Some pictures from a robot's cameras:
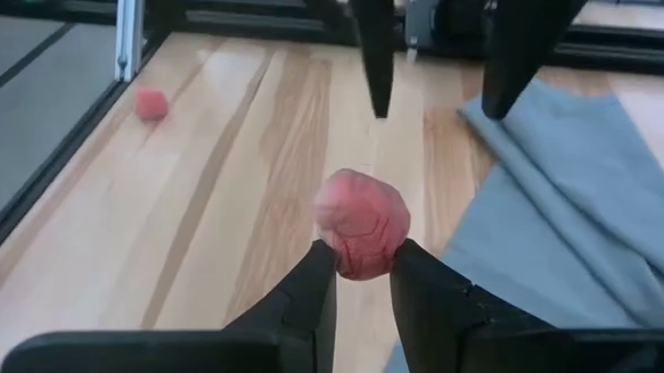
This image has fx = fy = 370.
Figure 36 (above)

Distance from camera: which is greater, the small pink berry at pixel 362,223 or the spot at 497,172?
the spot at 497,172
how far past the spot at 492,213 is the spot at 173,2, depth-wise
about 0.151 m
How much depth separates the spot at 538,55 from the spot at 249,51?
about 0.338 m
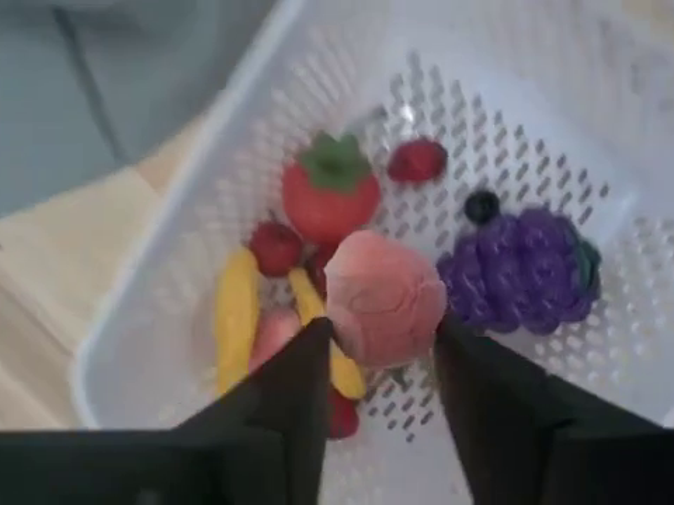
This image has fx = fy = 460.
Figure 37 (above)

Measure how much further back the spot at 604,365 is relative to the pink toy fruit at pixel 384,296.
about 0.055 m
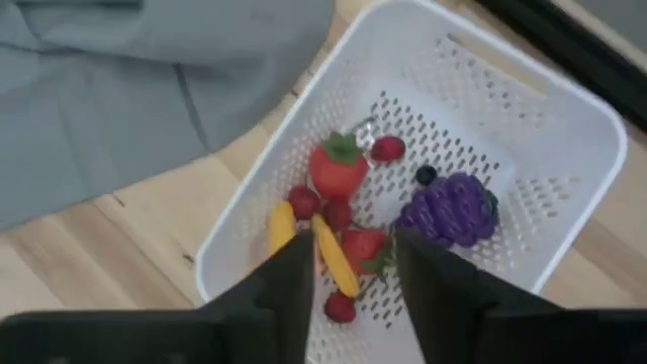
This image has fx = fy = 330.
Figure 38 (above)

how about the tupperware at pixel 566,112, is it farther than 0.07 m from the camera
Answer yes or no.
yes
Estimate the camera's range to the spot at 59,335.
about 0.035 m
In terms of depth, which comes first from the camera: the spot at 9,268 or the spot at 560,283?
the spot at 560,283
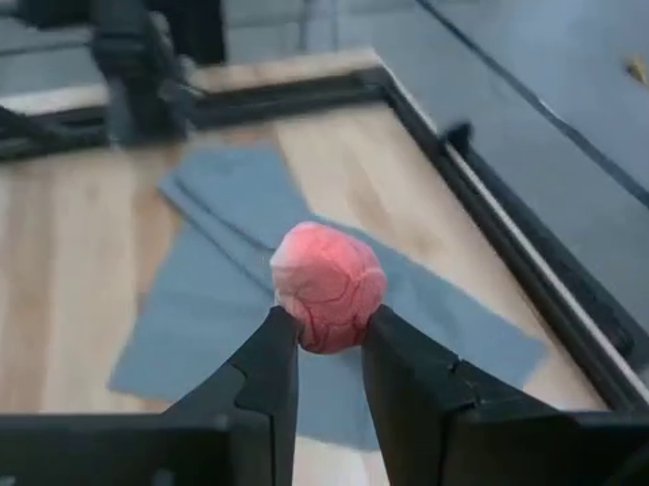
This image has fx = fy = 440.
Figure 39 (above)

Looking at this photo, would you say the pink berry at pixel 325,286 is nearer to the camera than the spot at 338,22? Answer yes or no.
yes
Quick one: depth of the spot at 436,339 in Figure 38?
about 0.076 m
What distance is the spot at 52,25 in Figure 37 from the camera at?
about 0.216 m
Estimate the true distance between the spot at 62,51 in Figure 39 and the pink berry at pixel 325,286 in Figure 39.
about 2.970 m
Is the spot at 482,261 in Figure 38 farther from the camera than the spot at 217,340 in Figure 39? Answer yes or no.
no
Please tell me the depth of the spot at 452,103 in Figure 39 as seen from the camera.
about 2.351 m
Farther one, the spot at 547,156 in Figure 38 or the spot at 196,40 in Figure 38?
the spot at 196,40 in Figure 38
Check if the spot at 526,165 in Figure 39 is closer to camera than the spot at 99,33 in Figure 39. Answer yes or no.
no
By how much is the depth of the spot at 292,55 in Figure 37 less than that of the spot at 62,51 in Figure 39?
2.262 m
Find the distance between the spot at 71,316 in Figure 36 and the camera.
about 0.243 m
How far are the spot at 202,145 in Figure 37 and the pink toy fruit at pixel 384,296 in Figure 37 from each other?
about 0.071 m
